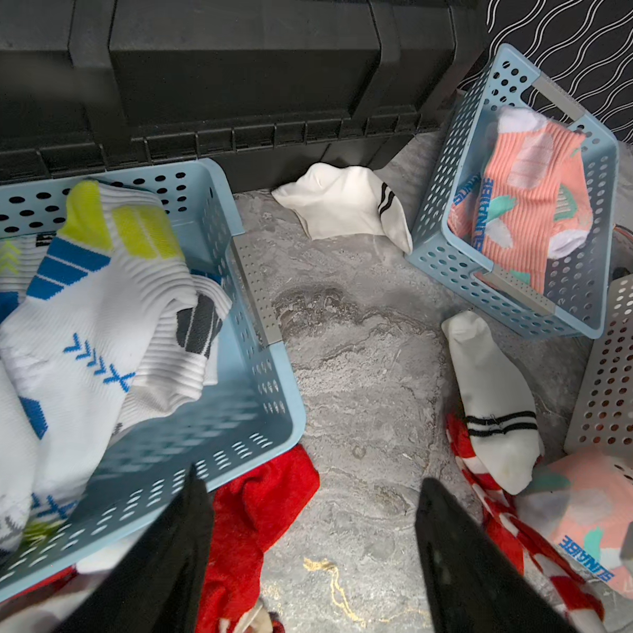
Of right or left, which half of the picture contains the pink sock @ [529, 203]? right
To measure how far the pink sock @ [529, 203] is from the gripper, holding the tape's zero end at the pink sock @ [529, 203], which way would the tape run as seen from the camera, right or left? left
